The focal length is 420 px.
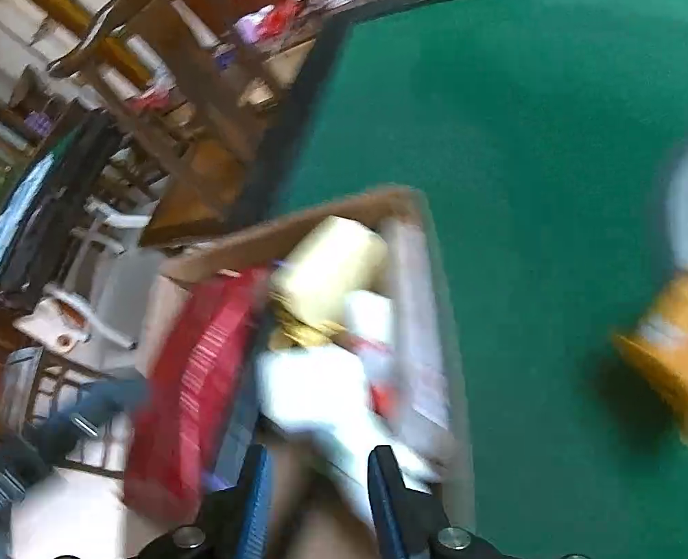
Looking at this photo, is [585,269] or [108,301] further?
[108,301]

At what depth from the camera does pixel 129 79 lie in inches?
90.19

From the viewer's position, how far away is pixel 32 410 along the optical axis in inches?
43.12

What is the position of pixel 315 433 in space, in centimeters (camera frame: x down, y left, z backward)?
(7.2, 1.3, -18.7)

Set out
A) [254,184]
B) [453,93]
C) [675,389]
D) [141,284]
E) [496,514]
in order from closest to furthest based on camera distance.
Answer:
1. [675,389]
2. [496,514]
3. [453,93]
4. [254,184]
5. [141,284]

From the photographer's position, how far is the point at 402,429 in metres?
0.163

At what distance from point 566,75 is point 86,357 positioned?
7.541ft

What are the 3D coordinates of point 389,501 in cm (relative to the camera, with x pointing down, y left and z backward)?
(5.0, -1.1, -8.7)

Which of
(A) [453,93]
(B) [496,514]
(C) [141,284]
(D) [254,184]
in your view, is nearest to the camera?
(B) [496,514]

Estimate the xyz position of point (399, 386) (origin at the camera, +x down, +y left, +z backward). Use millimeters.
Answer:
(45, -24, -175)

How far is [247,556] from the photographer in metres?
0.071

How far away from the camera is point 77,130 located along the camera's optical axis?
4.532ft

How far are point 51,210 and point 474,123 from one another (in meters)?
1.457

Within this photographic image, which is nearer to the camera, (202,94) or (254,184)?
(254,184)

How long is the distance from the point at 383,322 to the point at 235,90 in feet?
2.736

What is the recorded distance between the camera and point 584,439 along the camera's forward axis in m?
0.161

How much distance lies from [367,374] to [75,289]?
257.0cm

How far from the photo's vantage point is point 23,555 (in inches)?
57.52

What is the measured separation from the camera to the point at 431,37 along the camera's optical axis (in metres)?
0.393

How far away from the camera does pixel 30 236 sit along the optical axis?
1.138 metres

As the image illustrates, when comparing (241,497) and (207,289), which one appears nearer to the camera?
(241,497)

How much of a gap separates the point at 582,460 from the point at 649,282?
0.099 meters

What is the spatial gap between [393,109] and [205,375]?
27.2cm
